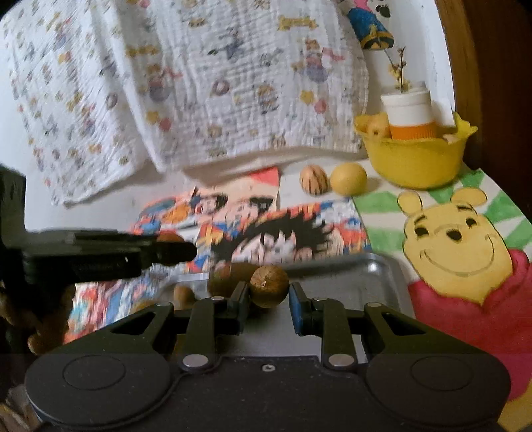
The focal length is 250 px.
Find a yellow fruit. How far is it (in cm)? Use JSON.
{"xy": [348, 180], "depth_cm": 36.9}
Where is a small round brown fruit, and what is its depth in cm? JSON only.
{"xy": [270, 282], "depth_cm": 13.7}
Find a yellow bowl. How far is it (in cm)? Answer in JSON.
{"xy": [425, 162], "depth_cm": 29.3}
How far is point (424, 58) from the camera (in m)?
0.342
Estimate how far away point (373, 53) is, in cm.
35.7
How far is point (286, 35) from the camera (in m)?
0.341
